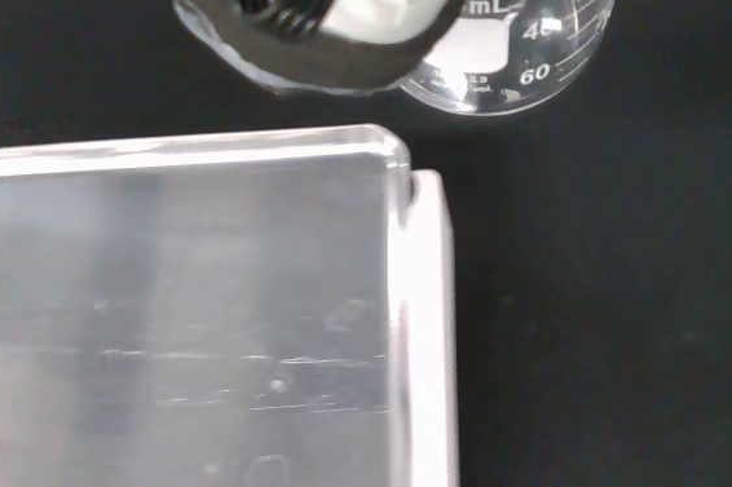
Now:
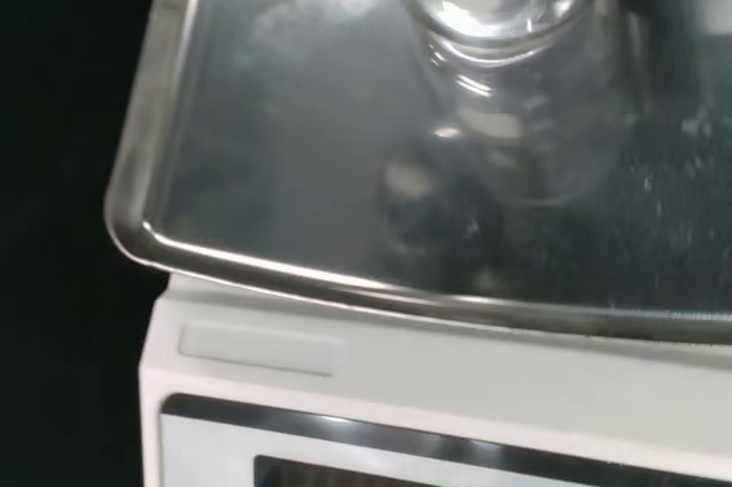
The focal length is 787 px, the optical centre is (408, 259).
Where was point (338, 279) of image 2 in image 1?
out of view
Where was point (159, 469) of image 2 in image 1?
out of view
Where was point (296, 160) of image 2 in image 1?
out of view
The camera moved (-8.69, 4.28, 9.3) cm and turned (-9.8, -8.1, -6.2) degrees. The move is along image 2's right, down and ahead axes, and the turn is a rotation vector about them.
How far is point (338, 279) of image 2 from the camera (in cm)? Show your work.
Same point in image 1: out of view, so can't triangulate
Depth by eye ≈ 16.7 cm
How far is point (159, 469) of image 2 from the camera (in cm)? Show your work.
Same point in image 1: out of view, so can't triangulate
Depth by eye ≈ 19.7 cm
